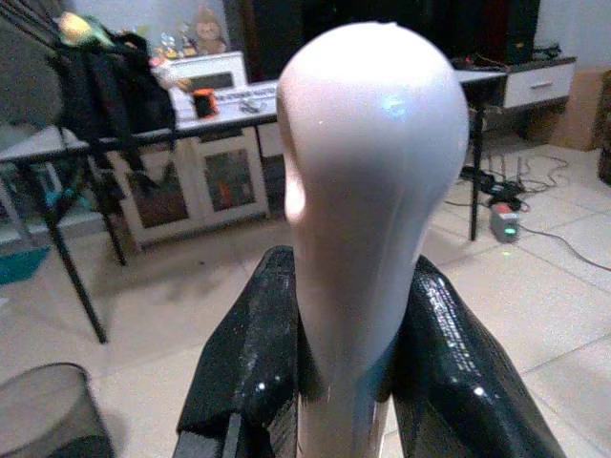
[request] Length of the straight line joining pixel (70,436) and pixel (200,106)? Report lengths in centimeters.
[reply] They're about 92.0 cm apart.
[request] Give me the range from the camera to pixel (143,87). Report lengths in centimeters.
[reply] I'd estimate 103.1 cm.
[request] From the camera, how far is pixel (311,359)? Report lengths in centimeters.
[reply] It's 6.8 cm away.
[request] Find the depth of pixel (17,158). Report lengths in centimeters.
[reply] It's about 104.3 cm away.
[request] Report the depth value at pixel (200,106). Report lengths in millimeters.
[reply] 1207 mm, roughly.
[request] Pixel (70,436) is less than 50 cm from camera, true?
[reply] nope
